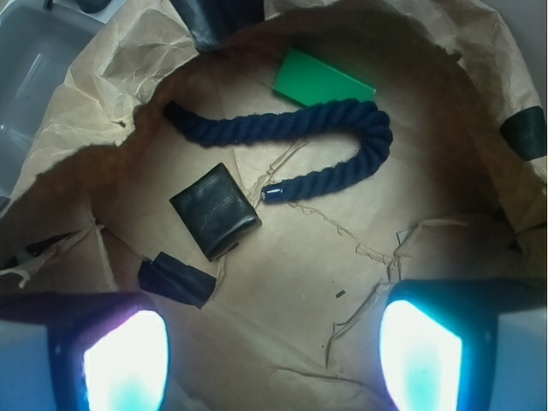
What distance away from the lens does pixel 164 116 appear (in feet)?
0.650

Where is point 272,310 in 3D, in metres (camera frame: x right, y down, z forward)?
(0.009, 0.071, 0.200)

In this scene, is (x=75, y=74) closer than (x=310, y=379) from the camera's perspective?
Yes

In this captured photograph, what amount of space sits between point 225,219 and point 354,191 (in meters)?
0.092

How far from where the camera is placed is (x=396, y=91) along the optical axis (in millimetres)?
175

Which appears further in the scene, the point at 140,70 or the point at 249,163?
the point at 249,163

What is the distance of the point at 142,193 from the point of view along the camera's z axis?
0.663 feet

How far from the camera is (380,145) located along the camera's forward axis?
172 mm

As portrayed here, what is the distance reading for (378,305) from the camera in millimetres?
193

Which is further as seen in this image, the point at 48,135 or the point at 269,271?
the point at 269,271

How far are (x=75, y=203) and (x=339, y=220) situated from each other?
15.8 cm

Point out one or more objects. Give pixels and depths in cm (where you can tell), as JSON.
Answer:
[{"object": "thick navy rope", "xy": [295, 128]}, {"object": "flat green box", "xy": [322, 81], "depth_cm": 17.3}, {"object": "black box", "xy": [215, 211], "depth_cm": 17.3}]

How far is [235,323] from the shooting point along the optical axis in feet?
0.656

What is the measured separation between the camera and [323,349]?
0.197 metres

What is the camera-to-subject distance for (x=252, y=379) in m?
0.198

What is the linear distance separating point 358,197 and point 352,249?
0.120 feet

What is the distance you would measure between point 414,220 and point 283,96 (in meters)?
0.125

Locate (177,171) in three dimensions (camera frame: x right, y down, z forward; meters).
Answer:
(-0.059, -0.027, 0.201)
